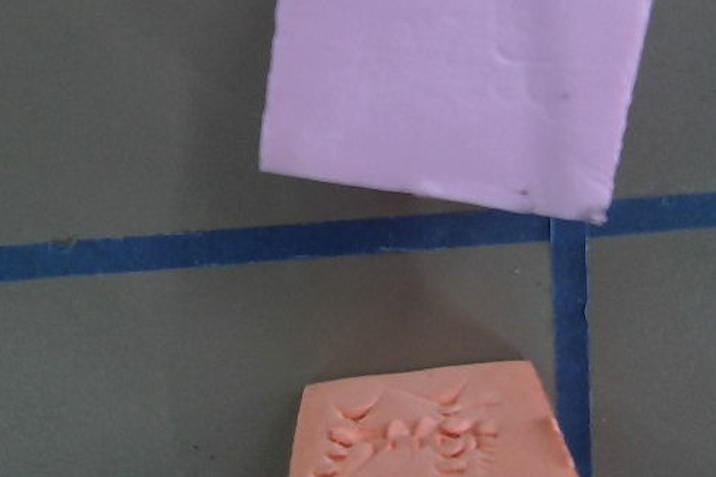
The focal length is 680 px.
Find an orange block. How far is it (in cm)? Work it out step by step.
Location: (430, 445)
Endpoints: (294, 436), (562, 436)
Size in the image = 562 - 294 = 268 px
Physical size ≈ 5.9 cm
Distance = focal length × physical size / size in the image = 680 × 5.9 / 268 = 15.0 cm
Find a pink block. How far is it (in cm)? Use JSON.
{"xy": [465, 12], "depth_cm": 11.3}
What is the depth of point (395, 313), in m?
0.182
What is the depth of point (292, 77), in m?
0.114
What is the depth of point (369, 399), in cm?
16.7
